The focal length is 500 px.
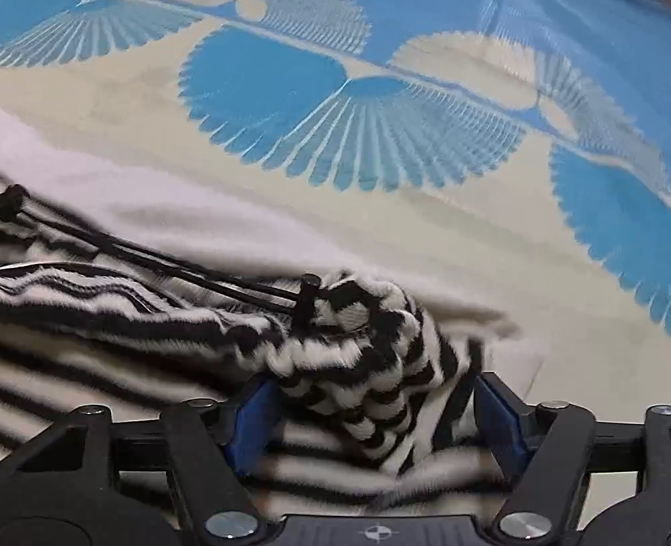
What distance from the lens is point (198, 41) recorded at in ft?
1.289

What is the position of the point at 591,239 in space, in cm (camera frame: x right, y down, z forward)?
(17.3, -2.2, 30.8)

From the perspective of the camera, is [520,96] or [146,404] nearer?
[146,404]

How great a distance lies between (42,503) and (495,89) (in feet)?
1.439

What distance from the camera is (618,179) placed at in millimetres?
355

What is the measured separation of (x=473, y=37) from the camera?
1.532 ft

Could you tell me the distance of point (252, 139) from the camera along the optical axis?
12.71 inches

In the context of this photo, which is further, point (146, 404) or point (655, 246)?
point (655, 246)

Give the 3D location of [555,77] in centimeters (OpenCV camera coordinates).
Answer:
(21.8, -19.8, 44.1)

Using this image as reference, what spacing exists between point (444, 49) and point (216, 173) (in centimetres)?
27.6

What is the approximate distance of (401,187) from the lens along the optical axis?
12.26 inches

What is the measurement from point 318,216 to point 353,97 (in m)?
0.137

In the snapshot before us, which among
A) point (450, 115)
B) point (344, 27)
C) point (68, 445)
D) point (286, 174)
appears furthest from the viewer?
point (344, 27)

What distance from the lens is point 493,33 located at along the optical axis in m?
0.479

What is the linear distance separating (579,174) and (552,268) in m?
0.114

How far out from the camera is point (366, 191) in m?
0.304

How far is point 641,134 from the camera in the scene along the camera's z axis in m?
0.409

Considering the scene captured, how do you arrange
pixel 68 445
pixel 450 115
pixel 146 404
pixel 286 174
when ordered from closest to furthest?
pixel 68 445
pixel 146 404
pixel 286 174
pixel 450 115

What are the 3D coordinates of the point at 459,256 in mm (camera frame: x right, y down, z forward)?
(70, -9, 277)

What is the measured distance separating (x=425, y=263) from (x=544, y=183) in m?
0.135

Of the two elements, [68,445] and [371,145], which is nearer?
[68,445]

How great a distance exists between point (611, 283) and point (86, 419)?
30.2 centimetres

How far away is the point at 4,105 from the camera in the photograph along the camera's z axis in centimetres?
31.1
